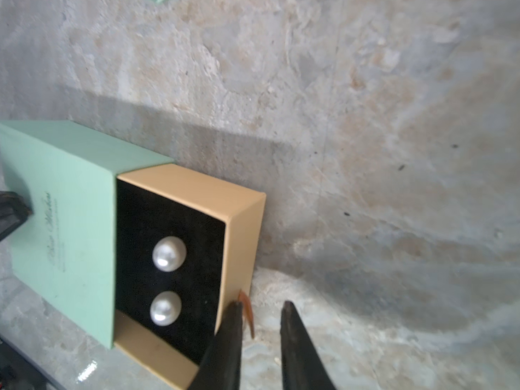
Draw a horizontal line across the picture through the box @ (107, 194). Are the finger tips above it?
No.
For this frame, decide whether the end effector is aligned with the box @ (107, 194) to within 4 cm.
No.
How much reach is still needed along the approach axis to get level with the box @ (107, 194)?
0.9 in.
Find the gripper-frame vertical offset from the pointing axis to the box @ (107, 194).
1.5 in up.
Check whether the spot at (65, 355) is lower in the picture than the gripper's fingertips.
Yes.
